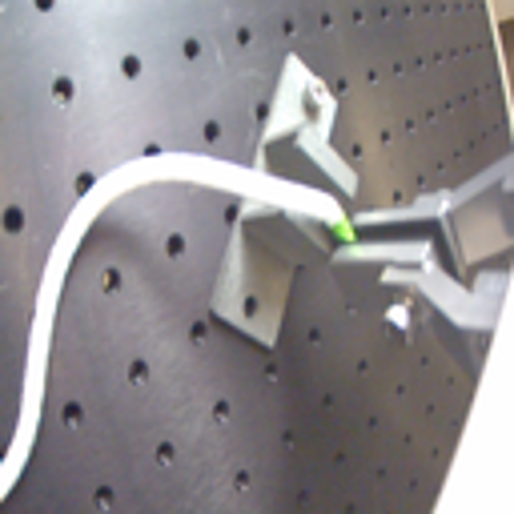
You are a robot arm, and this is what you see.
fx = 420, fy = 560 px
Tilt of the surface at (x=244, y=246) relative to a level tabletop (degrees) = 2
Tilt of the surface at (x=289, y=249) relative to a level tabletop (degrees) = 87
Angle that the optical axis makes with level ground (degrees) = 55
